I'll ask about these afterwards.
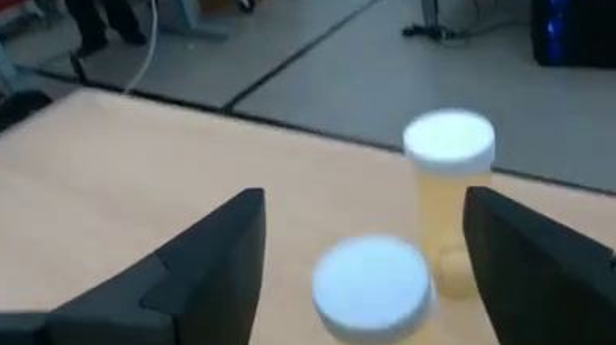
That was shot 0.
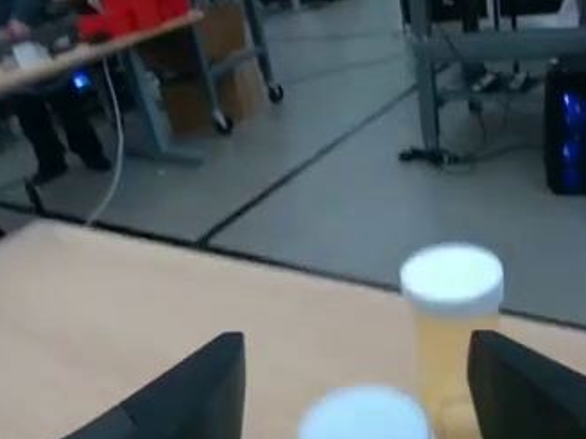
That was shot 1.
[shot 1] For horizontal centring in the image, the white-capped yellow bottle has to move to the left.
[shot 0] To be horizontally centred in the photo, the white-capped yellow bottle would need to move left.
